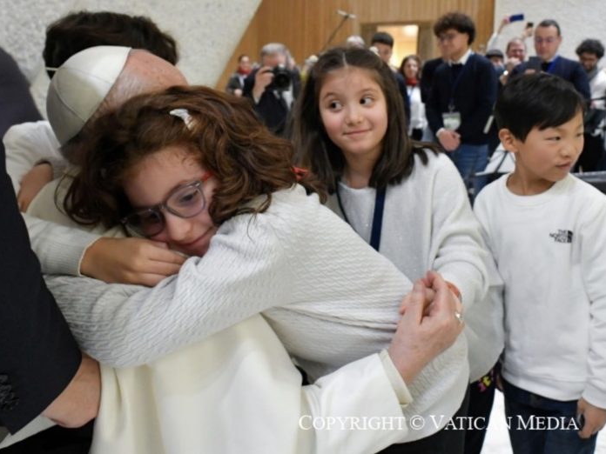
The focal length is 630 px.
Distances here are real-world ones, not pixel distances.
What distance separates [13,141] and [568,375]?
1.32 meters

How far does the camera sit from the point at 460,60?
15.2 feet

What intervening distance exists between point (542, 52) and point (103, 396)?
5.34m

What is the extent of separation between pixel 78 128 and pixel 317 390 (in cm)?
51

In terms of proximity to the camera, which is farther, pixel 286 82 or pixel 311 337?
pixel 286 82

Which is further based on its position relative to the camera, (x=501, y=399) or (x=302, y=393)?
(x=501, y=399)

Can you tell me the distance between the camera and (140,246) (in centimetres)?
83

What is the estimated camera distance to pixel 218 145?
85 centimetres

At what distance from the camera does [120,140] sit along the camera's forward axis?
84 centimetres

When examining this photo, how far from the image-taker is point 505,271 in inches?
58.9

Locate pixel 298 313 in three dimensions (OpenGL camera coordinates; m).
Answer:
(-0.01, -0.13, -0.91)

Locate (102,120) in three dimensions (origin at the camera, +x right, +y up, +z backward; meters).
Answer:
(-0.28, 0.15, -0.87)

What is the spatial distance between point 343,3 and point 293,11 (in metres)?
1.04

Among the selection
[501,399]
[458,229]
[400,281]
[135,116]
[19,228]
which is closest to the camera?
[19,228]

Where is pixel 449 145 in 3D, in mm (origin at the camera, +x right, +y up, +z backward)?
(1087, 603, -4659)

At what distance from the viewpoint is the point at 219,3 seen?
2155mm

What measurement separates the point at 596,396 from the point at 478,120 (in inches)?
137

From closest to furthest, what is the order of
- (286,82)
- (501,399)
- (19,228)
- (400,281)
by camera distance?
(19,228), (400,281), (501,399), (286,82)

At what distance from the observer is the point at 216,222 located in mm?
879

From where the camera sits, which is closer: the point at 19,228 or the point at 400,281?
the point at 19,228

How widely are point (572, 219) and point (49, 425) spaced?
1.15 m

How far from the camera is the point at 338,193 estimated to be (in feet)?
4.88

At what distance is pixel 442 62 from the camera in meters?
5.07
